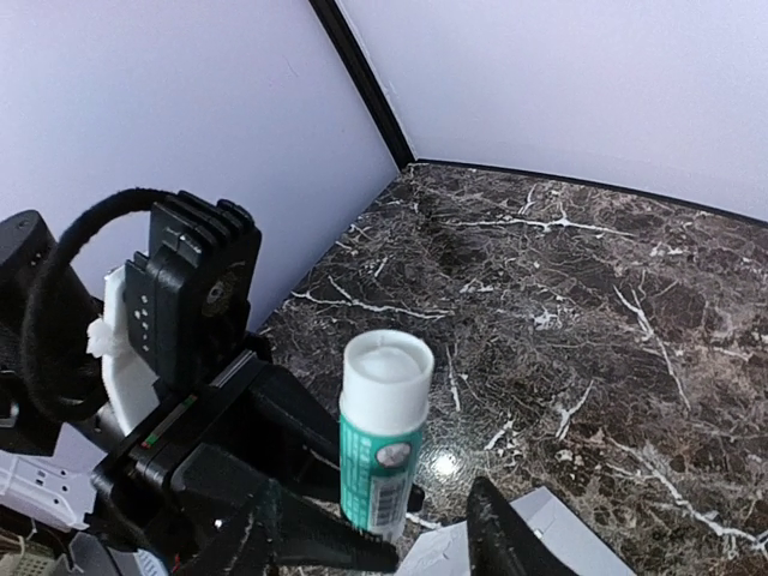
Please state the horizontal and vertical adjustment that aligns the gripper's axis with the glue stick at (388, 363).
3 millimetres right, 29 millimetres up.
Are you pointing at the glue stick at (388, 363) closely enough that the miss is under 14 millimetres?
No.
